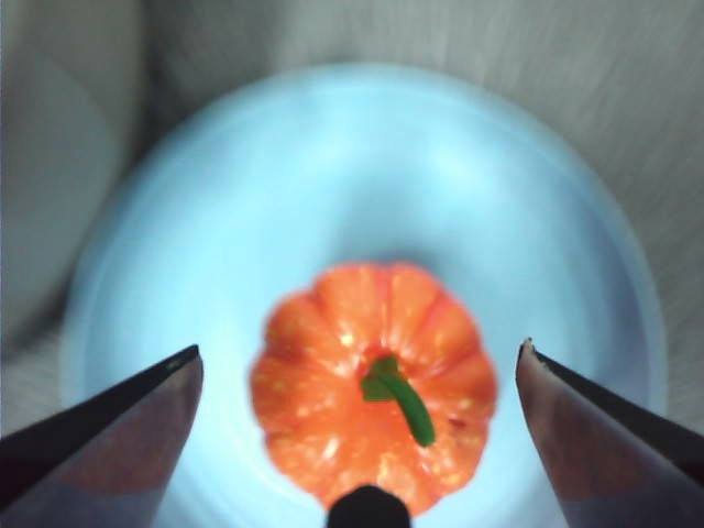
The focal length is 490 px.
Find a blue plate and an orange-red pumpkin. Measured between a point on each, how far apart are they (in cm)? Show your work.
Blue plate: pixel (363, 165), depth ~ 20.1 cm
Orange-red pumpkin: pixel (374, 402), depth ~ 13.9 cm
Offset across the image ~ 7.9 cm
Depth offset = 20.1 - 13.9 = 6.2 cm
Distance = sqrt(offset across the image**2 + depth offset**2) = sqrt(7.9**2 + 6.2**2) = 10.0 cm
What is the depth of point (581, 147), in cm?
20.4
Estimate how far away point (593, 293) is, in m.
0.18
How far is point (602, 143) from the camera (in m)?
0.20
